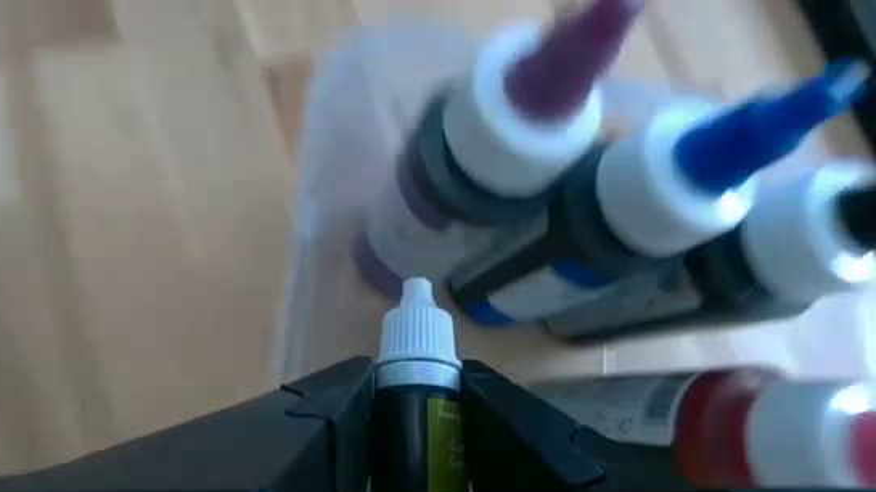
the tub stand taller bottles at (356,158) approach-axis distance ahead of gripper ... 10.1 cm
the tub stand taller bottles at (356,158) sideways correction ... 1.6 cm to the left
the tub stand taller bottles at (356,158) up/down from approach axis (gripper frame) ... 3.4 cm up
